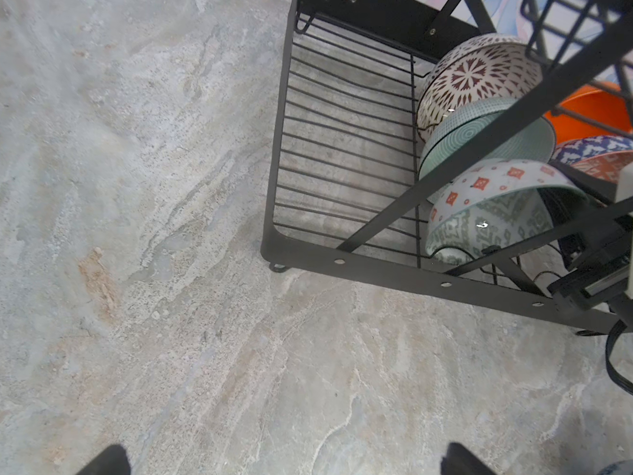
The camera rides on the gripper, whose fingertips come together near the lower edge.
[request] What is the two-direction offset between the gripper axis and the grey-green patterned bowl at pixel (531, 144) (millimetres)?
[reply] right: 223 mm, then up: 56 mm
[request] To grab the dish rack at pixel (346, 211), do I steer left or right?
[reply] right
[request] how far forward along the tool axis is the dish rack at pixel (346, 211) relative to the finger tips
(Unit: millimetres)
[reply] around 257 mm
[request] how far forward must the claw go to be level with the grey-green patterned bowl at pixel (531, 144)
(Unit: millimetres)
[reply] around 242 mm
